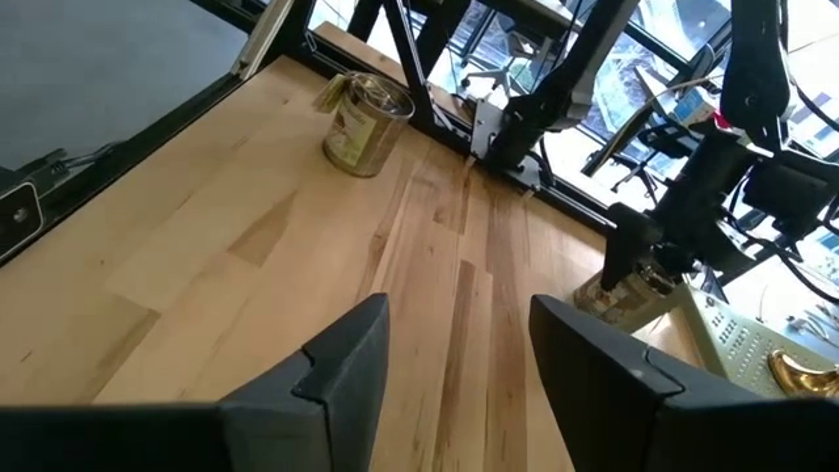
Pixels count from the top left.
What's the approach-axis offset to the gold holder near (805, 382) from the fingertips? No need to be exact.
About 18 cm.

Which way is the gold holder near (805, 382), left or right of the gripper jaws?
Right.

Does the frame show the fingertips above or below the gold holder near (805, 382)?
Above.

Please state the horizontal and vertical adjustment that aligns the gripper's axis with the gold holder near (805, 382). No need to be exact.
Right 29 cm / down 18 cm.

